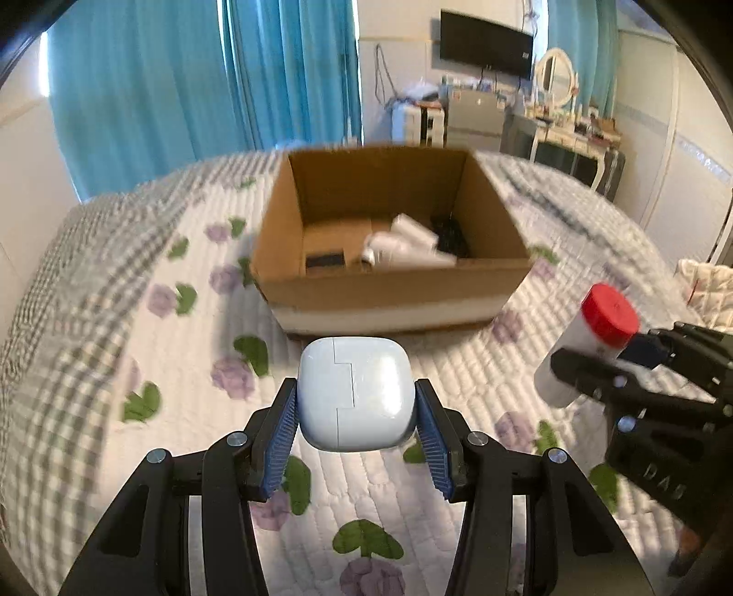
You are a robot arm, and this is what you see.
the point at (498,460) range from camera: 6.4 centimeters
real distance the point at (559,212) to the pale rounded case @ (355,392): 43.4 centimeters
